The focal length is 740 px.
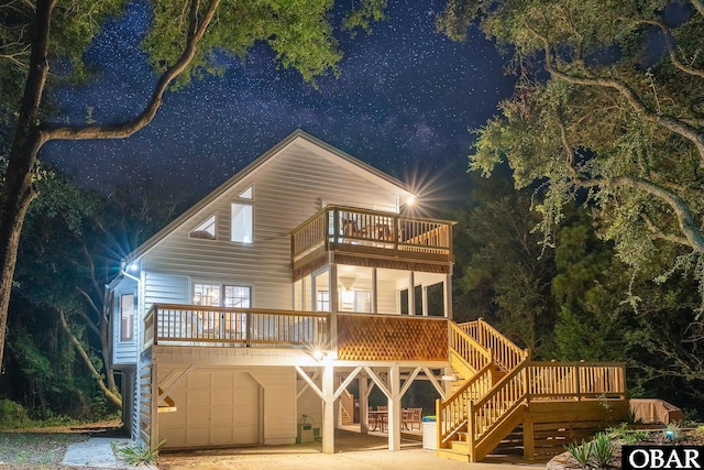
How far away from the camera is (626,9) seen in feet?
50.1

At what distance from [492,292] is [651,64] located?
21152mm

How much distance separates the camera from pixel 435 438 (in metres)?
18.8

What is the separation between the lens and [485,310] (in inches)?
1426

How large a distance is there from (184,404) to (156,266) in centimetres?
385

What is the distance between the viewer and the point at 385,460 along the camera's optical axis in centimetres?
1673

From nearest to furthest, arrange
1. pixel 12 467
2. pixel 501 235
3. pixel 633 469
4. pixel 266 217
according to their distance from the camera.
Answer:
pixel 633 469 < pixel 12 467 < pixel 266 217 < pixel 501 235

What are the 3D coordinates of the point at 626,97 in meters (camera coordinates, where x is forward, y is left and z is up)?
(15.27, -5.66, 2.83)

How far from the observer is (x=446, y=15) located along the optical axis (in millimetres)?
18156

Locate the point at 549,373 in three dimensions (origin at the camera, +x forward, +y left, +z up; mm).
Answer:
(17781, -4740, -3327)

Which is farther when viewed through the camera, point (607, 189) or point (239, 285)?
point (239, 285)

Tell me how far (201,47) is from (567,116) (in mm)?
8843

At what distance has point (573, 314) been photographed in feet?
95.0

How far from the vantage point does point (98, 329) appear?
37.0 meters

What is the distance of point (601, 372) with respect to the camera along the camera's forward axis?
18469 millimetres

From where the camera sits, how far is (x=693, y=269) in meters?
24.9

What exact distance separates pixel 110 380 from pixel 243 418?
677 inches

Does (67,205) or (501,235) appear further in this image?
(501,235)

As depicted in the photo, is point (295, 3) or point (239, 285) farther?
point (239, 285)

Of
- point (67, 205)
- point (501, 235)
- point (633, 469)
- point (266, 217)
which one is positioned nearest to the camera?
point (633, 469)

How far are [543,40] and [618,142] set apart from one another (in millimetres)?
2708

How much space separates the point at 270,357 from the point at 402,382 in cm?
1611

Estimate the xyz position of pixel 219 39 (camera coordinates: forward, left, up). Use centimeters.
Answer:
(1694, 303, 448)
